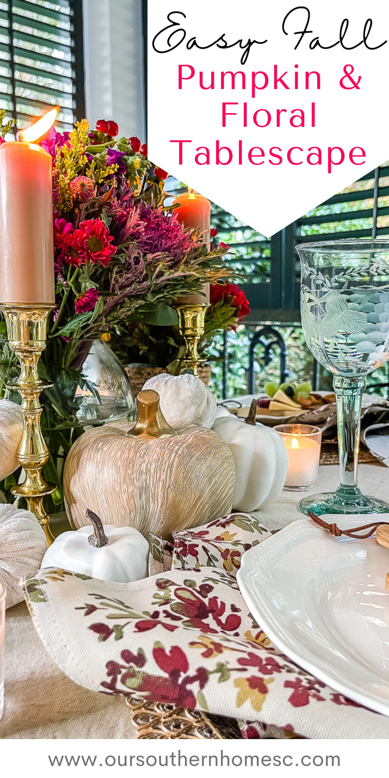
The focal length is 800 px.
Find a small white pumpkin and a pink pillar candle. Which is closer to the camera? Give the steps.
Small white pumpkin: pixel (253, 461), depth ≈ 79.9 cm
Pink pillar candle: pixel (196, 221), depth ≈ 95.9 cm
Compare the depths: 79.9 < 95.9
Answer: small white pumpkin
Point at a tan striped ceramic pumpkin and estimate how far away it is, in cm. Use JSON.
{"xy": [149, 473], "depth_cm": 68.0}
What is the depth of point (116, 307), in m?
0.784
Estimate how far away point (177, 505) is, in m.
0.685
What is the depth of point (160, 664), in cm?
46.5
